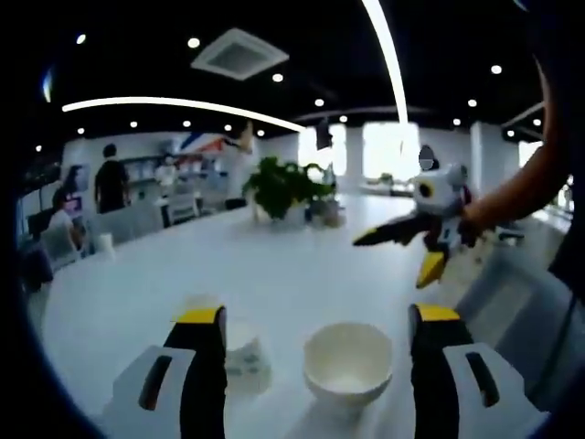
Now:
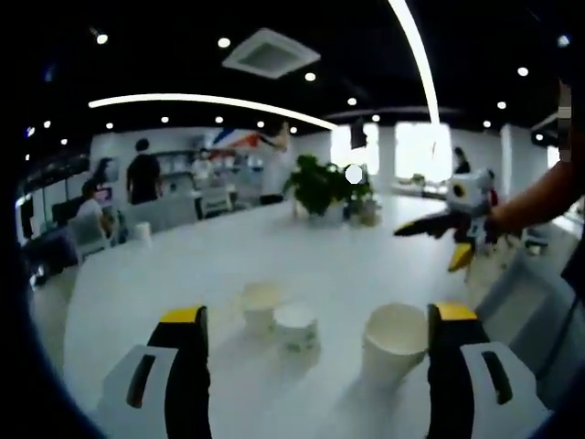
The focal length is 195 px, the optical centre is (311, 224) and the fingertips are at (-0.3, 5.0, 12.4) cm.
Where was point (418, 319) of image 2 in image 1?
[375, 340]
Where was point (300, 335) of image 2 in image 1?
[239, 357]
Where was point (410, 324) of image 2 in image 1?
[366, 345]
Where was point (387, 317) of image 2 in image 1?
[335, 338]
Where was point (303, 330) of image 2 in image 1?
[239, 353]
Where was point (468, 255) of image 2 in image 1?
[440, 265]
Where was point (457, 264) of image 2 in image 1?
[427, 278]
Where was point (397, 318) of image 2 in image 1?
[348, 339]
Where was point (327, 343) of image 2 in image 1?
[279, 364]
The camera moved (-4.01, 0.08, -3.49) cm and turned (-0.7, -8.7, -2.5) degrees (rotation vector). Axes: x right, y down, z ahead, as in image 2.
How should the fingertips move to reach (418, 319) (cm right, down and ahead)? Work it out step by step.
Same point in image 1: (375, 340)
Lens distortion: significant, but it mostly cancels in the depth
Corrected for the turn = (375, 340) rotated by (0.7, 8.7, 2.5) degrees = (404, 347)
Parallax in y = 347 - 319 = 28 px
Pixels from centre = 347 - 224 = 123 px
Depth = (focal length · move down - pixels from centre · move ahead) / parallax = (195 · 0.08 - 123 · (-3.49)) / 28 = (15.6 - (-429.27)) / 28 = 444.87 / 28 = 15.9 cm
Right of the camera ≈ 10.8 cm
Down from the camera ≈ 9.6 cm
Offset = (right, down, depth) - fingertips = (10.8, 9.6, 15.9) - (-0.3, 5.0, 12.4) = (11.1, 4.6, 3.5) cm
Between the fingers? no
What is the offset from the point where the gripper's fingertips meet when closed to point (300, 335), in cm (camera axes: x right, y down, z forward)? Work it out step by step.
Same point in image 1: (239, 357)
Lens distortion: too large to triangulate
Depth by eye ≈ 19.2 cm
Right of the camera ≈ -1.3 cm
Down from the camera ≈ 12.3 cm
Offset = (right, down, depth) - fingertips = (-1.3, 12.3, 19.2) - (-0.3, 5.0, 12.4) = (-1.0, 7.3, 6.8) cm
Between the fingers? no
